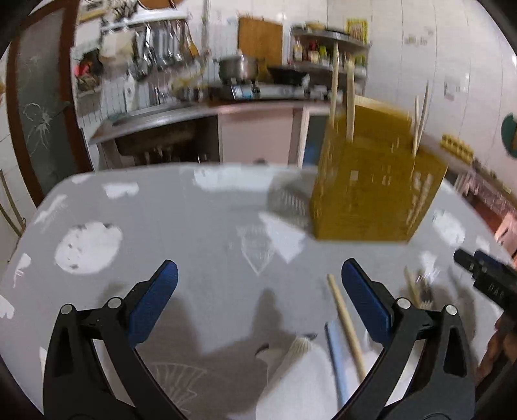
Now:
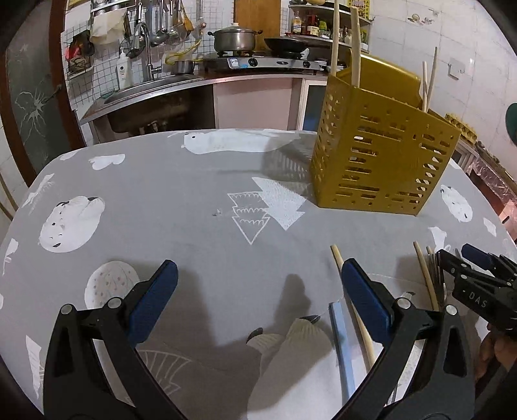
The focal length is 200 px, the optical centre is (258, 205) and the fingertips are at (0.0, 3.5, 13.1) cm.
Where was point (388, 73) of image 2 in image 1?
[380, 117]
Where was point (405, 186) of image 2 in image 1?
[395, 219]
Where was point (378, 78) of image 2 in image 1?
[371, 124]
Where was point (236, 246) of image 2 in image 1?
[245, 276]
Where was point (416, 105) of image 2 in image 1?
[406, 143]
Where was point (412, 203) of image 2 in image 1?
[402, 232]
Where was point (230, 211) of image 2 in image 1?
[239, 244]
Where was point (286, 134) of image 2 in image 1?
[288, 173]
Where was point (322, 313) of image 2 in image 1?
[319, 331]
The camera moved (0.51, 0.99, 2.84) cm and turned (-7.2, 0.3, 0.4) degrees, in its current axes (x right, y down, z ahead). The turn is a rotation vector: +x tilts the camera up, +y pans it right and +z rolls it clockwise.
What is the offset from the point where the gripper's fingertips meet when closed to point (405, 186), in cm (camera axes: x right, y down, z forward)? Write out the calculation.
Match in image 1: (395, 219)
Lens distortion: too large to triangulate
Depth by eye ≈ 17.9 cm
Right of the camera ≈ 16.4 cm
Down from the camera ≈ -2.1 cm
From the fingertips = (right, down, depth) - fingertips = (16.4, -2.1, 17.9) - (0.0, 3.5, 13.1) = (16.4, -5.6, 4.8) cm
Would the fingertips close on that exact spot? no
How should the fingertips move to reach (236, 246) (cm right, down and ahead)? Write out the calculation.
Match in image 1: (245, 276)
Lens distortion: small
With the camera's turn undone = (245, 276) rotated by (7.2, -0.3, -0.4) degrees = (245, 249)
Disparity in x = 245 - 236 = 9 px, too small to triangulate
Depth by eye ≈ 16.7 cm
Right of the camera = (x - centre x) × depth / focal length = (236 - 258) × 16.7 / 200 = -1.8 cm
Down from the camera = (y - centre y) × depth / focal length = (246 - 205) × 16.7 / 200 = 3.4 cm
From the fingertips = (right, down, depth) - fingertips = (-1.8, 3.4, 16.7) - (0.0, 3.5, 13.1) = (-1.8, -0.1, 3.6) cm
Would the fingertips close on that exact spot? no
